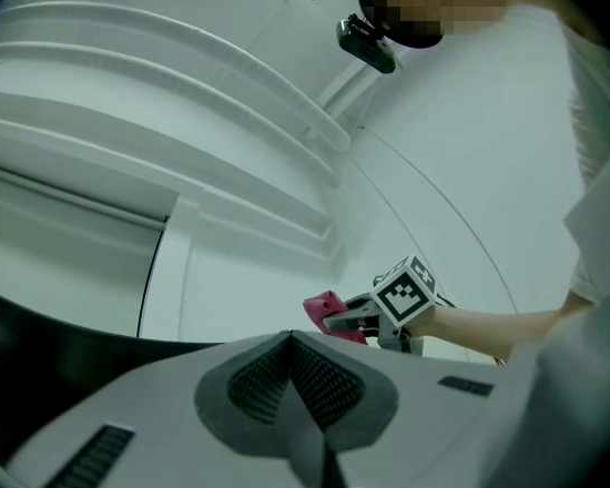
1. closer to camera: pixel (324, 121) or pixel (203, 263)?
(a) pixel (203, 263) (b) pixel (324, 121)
a
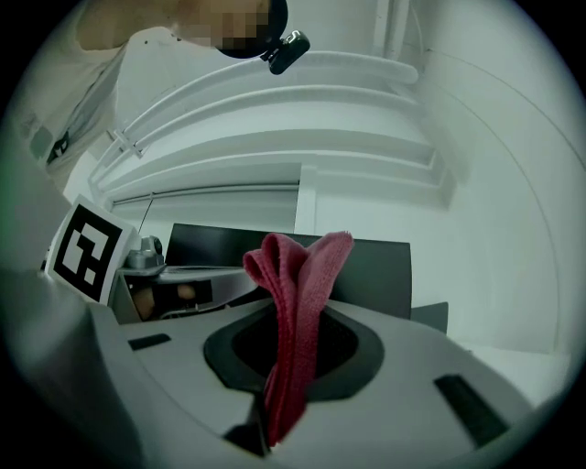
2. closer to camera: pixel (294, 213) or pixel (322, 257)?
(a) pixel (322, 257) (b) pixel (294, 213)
a
